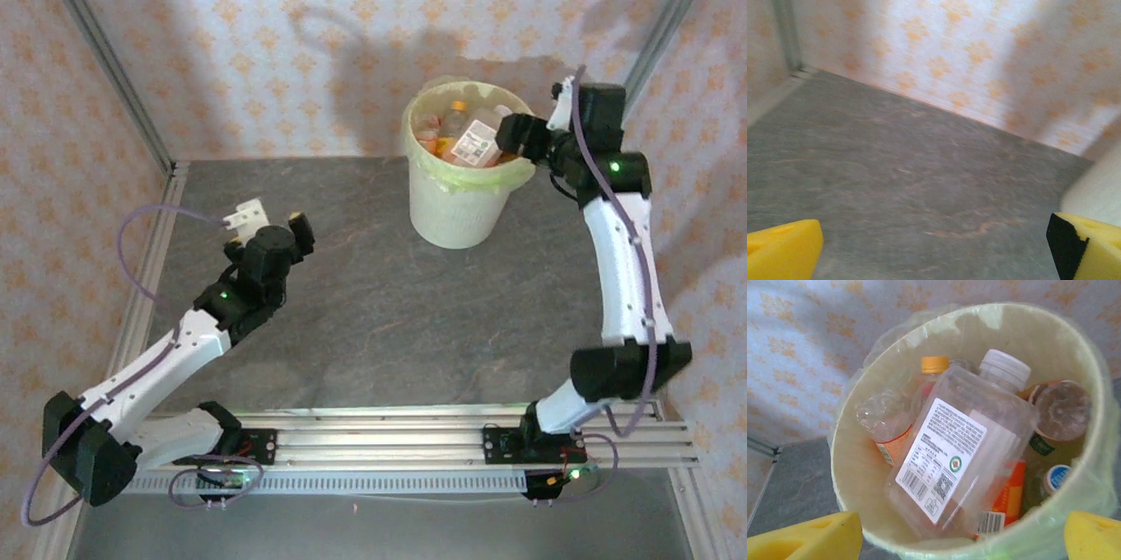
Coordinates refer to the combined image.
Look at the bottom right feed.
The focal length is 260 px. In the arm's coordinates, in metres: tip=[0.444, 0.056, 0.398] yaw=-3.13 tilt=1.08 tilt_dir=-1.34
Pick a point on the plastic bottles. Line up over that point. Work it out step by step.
Plastic bottles: pixel (1010, 497)
Going straight down, the gripper lands at: (1026, 559)
Gap right in the image ≈ -0.011 m
Gap up in the image ≈ 0.052 m
Image right, in the arm's axes = (cos(yaw), sin(yaw)) = (cos(-3.13), sin(-3.13)) = (-1.000, -0.012)
Image up, in the arm's axes = (-sin(yaw), cos(yaw)) = (0.012, -1.000)
Move = gap right × image right + gap up × image up = -0.011 × (-1.000, -0.012) + 0.052 × (0.012, -1.000) = (0.012, -0.052) m
New position = tip + move = (0.444, 0.056) + (0.012, -0.052) = (0.456, 0.004) m
Length of the move = √(0.012² + (-0.052)²) = 0.053 m
Lined up before the move (within 0.02 m)? 0.053 ≥ 0.02, so no
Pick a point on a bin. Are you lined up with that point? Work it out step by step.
Bin: pixel (852, 461)
Going straight down, the gripper lands at: (1026, 559)
Gap right in the image ≈ -0.166 m
Gap up in the image ≈ 0.099 m
Image right, in the arm's axes = (cos(yaw), sin(yaw)) = (cos(-3.13), sin(-3.13)) = (-1.000, -0.012)
Image up, in the arm's axes = (-sin(yaw), cos(yaw)) = (0.012, -1.000)
Move = gap right × image right + gap up × image up = -0.166 × (-1.000, -0.012) + 0.099 × (0.012, -1.000) = (0.167, -0.097) m
New position = tip + move = (0.444, 0.056) + (0.167, -0.097) = (0.611, -0.041) m
Length of the move = √(0.167² + (-0.097)²) = 0.193 m
Lined up (within 0.02 m)? 0.193 ≥ 0.02, so no
